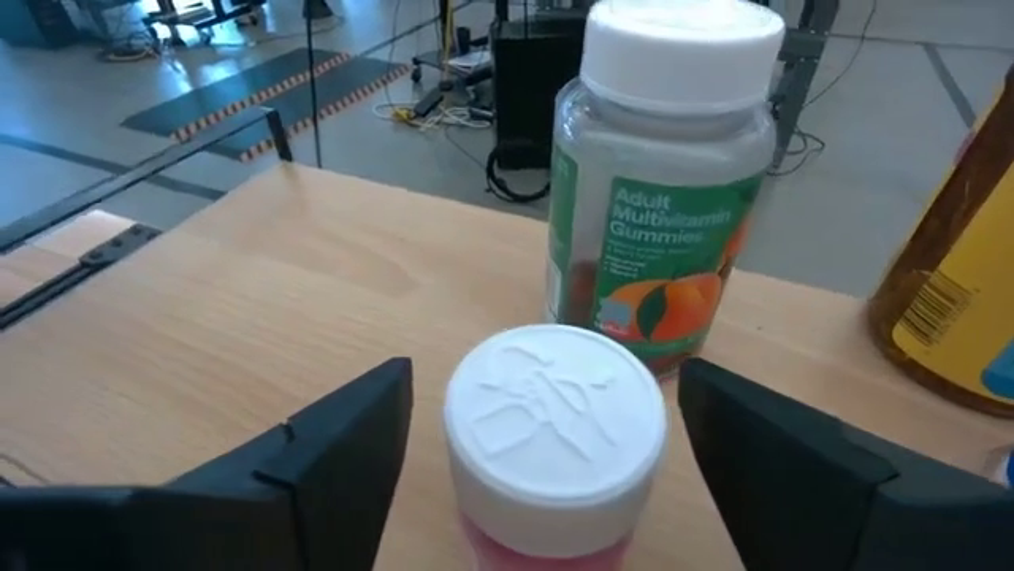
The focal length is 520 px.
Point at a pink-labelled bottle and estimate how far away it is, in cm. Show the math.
Location: (553, 427)
Opposite edges: (444, 414), (658, 468)
Apparent span = √((658 - 444)² + (468 - 414)²) = 221 px
Real span ≈ 3.6 cm
Distance from the camera = focal length × real span / apparent span = 520 × 3.6 / 221 = 8.5 cm
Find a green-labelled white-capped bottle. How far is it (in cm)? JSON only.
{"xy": [674, 189], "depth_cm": 13.2}
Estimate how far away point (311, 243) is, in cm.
25.4
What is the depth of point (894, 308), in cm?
18.7
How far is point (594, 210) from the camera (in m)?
0.145
